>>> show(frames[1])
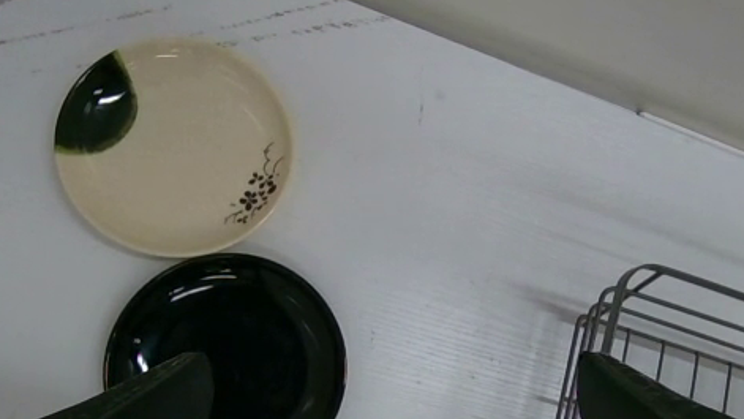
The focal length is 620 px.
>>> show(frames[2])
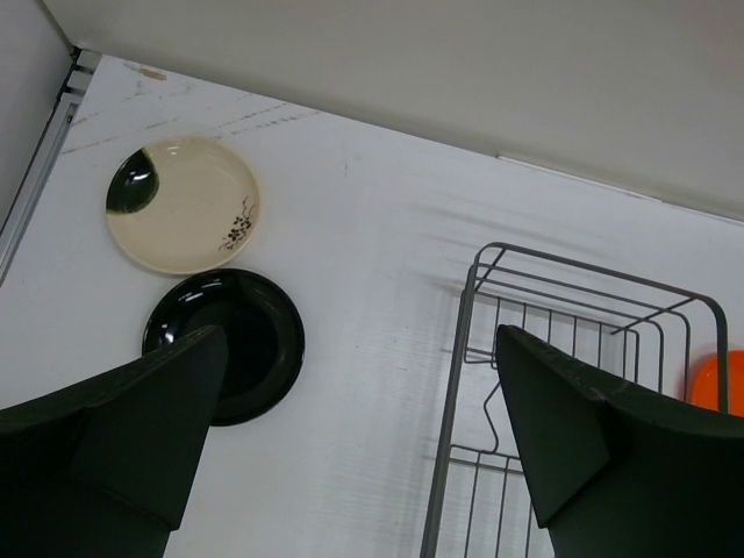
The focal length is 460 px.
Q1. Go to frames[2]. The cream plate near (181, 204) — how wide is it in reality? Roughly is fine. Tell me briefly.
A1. Probably around 0.15 m.

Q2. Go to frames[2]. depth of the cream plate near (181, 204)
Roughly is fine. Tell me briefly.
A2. Close to 0.47 m.

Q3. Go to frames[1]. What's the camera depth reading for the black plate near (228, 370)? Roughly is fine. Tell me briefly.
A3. 0.40 m.

